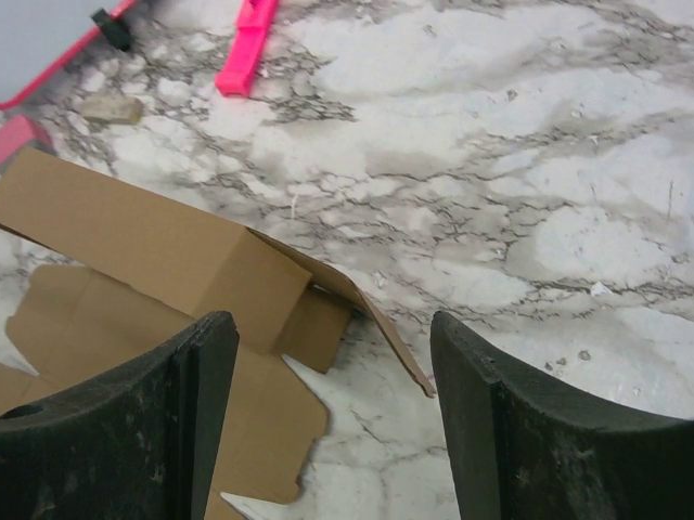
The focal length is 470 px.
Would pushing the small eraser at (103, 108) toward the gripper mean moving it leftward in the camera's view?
no
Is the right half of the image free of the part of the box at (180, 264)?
yes
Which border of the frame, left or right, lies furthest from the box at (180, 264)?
right
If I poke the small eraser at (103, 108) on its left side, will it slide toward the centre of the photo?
yes
